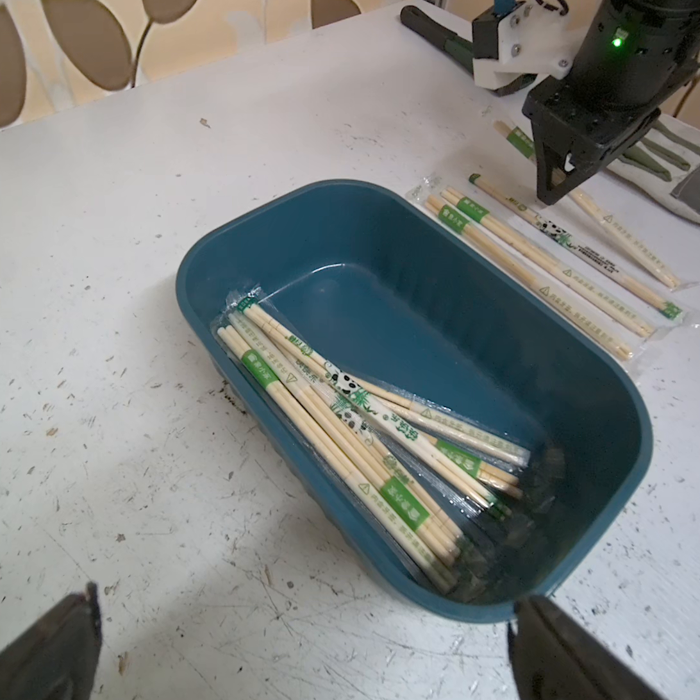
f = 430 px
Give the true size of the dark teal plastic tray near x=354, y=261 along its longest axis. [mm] 243
